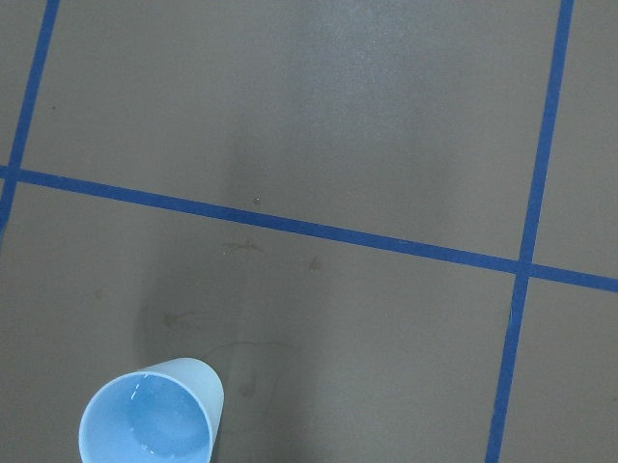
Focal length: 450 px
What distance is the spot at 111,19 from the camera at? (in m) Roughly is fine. 0.35 metres
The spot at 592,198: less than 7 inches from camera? no
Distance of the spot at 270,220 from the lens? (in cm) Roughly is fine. 34 centimetres
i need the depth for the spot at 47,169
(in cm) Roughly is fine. 34 centimetres
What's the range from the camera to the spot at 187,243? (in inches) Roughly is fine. 13 inches
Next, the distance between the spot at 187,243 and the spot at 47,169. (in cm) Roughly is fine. 12 centimetres
